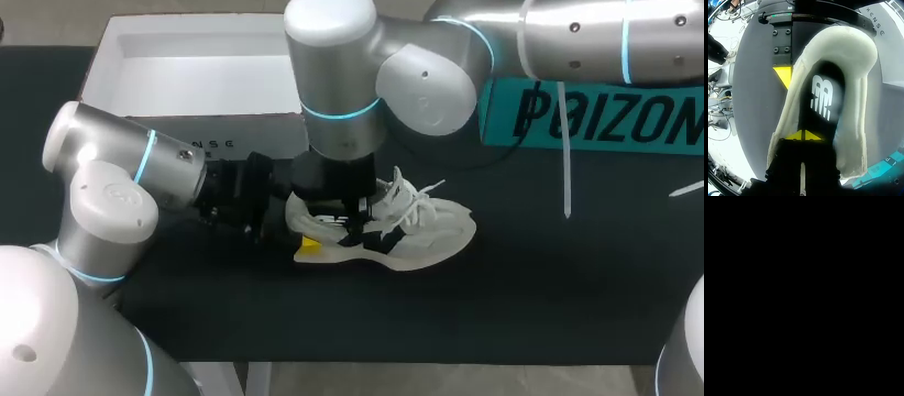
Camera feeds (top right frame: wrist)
At what distance from the camera does the surface at x=758, y=64 appear? Reply in plain English.

The camera sees the surface at x=758, y=64 at a depth of 0.145 m.

How far does the surface at x=749, y=94 lie from the point of view of this shot? Reply in plain English.

Along the camera's viewing axis, the surface at x=749, y=94 is 0.149 m out.

dist the surface at x=747, y=114 to the surface at x=758, y=64? Reply in plain English.

The 3D distance between the surface at x=747, y=114 and the surface at x=758, y=64 comes to 0.108 m.

What depth would a depth sensor at the camera report for the surface at x=763, y=74? Reply in plain English.

The surface at x=763, y=74 sits 0.147 m from the camera.

please estimate depth for the surface at x=804, y=46
Reply in plain English.

Measured from the camera, the surface at x=804, y=46 is 0.144 m away.

How long would a straight line from the surface at x=800, y=44 to the surface at x=804, y=46 be? Reply in plain English.

A straight line from the surface at x=800, y=44 to the surface at x=804, y=46 would be 0.009 m long.

